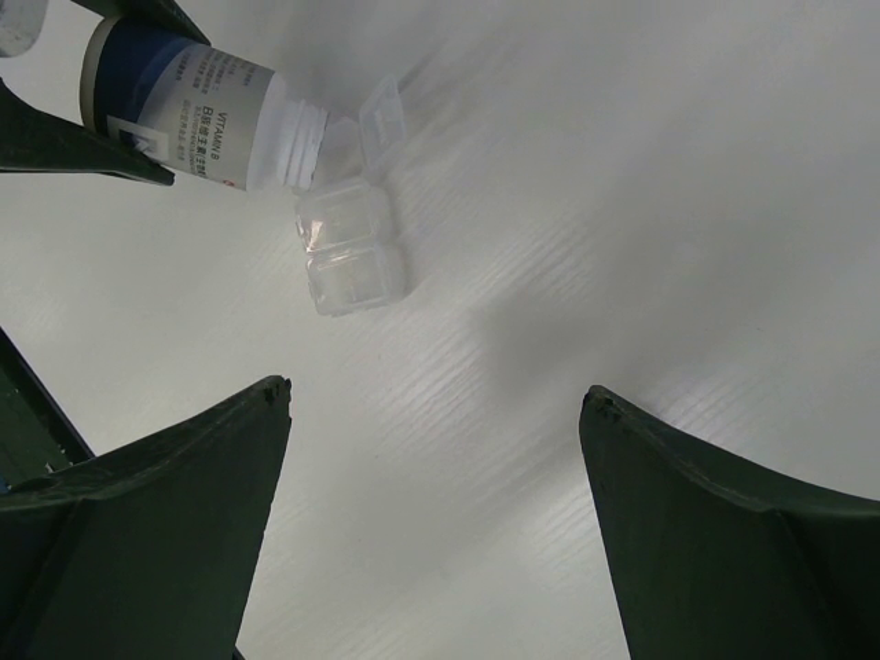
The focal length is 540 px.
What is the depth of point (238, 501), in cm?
11.4
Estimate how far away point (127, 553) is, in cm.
7.5
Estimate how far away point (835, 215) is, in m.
0.21
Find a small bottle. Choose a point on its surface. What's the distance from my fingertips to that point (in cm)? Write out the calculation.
Where the fingertips would meet: at (431, 394), depth ≈ 14.9 cm
Small bottle: at (209, 113), depth ≈ 19.6 cm
Forward = object depth - fingertip depth = 19.6 - 14.9 = 4.7 cm
Right of the fingertips ≈ -8.2 cm
Down from the fingertips ≈ -9.7 cm
Total distance = √(forward² + right² + down²) = √(4.7² + (-8.2)² + (-9.7)²) = 13.5 cm
